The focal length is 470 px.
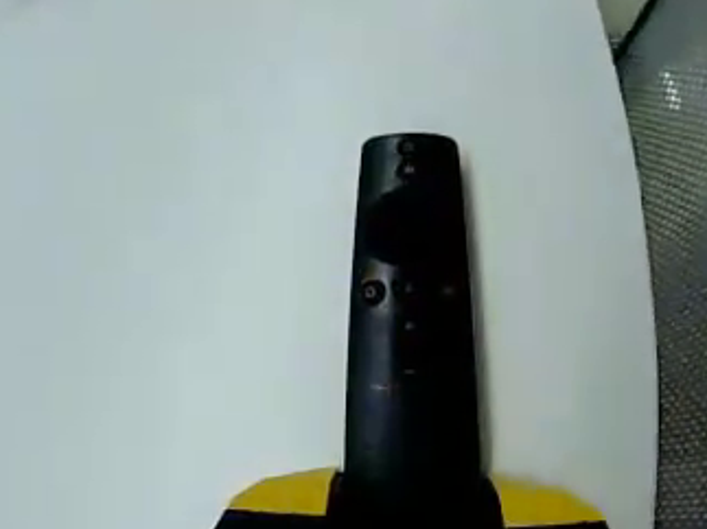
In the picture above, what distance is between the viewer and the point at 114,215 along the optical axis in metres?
0.195

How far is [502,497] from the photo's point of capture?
90mm

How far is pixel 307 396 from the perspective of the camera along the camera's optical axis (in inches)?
5.75

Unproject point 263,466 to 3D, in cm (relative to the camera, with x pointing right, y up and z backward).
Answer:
(-3.0, -6.5, -13.7)

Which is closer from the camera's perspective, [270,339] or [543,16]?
[270,339]

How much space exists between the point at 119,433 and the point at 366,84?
0.609 feet

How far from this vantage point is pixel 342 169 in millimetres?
187

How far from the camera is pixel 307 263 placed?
6.65 inches

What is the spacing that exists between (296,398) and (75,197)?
15.8 cm

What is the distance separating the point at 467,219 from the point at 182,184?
124 millimetres

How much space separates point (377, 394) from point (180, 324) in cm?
8.4

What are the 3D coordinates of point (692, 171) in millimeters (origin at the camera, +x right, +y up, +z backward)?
(142, 38, -154)

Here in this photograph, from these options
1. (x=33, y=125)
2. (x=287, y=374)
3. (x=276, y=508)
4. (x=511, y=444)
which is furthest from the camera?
(x=33, y=125)

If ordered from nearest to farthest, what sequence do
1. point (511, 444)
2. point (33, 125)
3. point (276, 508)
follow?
point (276, 508)
point (511, 444)
point (33, 125)

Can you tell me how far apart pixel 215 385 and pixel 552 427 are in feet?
0.367

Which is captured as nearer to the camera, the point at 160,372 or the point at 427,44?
the point at 160,372

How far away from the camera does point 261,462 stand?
5.43 inches

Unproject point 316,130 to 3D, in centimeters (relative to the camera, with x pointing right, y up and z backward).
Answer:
(-1.7, 5.9, -20.0)

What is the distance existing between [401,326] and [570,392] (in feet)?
0.195

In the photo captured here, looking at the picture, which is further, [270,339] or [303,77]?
[303,77]

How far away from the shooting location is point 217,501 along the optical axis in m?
0.133

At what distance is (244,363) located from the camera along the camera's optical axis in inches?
6.08

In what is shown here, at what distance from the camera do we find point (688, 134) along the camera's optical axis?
159 millimetres
